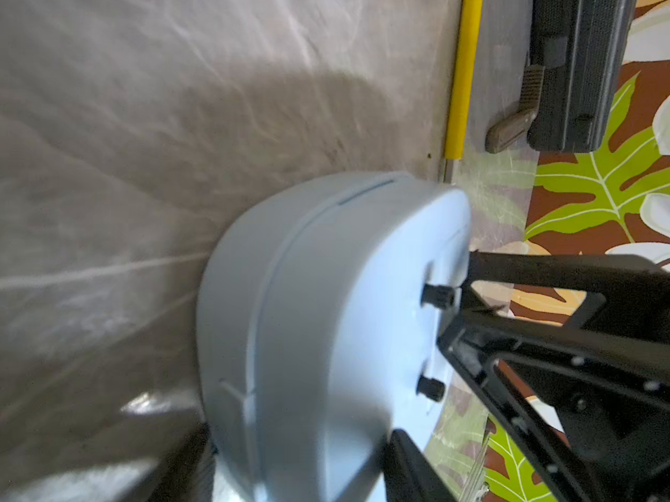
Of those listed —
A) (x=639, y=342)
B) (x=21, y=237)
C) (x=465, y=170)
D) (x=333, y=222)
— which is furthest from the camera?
(x=465, y=170)

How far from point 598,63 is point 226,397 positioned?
0.39 m

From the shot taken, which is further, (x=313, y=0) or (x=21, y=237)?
(x=313, y=0)

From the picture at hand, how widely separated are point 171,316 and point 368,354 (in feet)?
0.15

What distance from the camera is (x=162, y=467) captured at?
0.08 meters

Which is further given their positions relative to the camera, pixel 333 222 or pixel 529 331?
pixel 529 331

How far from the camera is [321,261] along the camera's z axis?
74 millimetres

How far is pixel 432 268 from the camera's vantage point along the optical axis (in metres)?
0.10

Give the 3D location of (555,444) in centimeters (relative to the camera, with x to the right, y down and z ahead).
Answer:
(6.7, 5.6, 11.9)

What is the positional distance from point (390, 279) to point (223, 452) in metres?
0.06

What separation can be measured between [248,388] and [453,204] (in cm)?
7.2

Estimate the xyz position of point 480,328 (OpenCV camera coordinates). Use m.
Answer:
(0.044, 0.022, 0.115)

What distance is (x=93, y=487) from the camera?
7.1 cm

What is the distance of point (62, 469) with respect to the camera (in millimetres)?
64

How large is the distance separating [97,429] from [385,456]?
6.9cm

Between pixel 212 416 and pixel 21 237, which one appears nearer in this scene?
pixel 21 237

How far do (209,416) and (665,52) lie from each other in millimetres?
661

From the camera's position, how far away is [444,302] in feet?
0.32

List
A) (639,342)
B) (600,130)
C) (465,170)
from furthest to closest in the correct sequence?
1. (600,130)
2. (465,170)
3. (639,342)

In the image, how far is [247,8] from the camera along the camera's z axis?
81mm

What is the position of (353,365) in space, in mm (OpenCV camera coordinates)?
(3, 22, 74)

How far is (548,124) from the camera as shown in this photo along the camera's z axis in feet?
1.27

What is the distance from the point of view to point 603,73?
0.33 m
